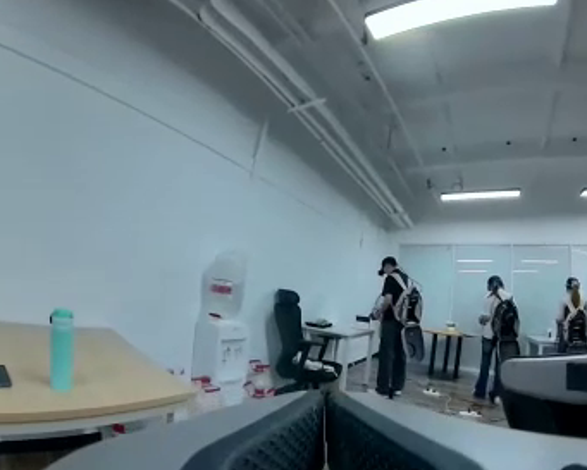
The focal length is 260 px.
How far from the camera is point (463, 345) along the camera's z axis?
4184mm

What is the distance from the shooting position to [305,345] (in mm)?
2361

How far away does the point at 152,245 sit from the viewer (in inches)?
73.54

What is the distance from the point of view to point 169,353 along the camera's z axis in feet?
6.095

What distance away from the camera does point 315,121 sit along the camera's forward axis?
9.304ft

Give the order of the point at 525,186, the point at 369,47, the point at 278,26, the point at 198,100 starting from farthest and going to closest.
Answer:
the point at 525,186 → the point at 369,47 → the point at 278,26 → the point at 198,100

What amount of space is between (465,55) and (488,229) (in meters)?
3.747

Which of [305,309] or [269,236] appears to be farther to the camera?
[305,309]

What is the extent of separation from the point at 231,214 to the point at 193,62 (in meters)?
1.458

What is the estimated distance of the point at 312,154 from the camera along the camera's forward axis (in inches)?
146.90

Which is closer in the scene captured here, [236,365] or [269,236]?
[236,365]

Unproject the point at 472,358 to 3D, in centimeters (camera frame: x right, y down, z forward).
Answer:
(339.6, 234.4, 400.3)

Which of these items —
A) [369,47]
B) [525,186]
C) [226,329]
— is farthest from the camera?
[525,186]

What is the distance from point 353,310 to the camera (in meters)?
4.496

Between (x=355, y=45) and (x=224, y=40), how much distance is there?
1852 millimetres

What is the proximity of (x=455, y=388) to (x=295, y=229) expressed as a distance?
3.401 meters

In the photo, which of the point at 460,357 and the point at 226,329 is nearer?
the point at 226,329

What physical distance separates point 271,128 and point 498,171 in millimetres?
4599

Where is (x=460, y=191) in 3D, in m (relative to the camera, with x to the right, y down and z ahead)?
(2.992, -0.841, 4.210)

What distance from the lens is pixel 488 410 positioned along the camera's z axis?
7.343ft

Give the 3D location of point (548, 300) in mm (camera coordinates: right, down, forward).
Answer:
(4938, 1182, 3660)

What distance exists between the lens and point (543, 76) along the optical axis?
2.374 metres

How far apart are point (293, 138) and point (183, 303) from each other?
2427mm
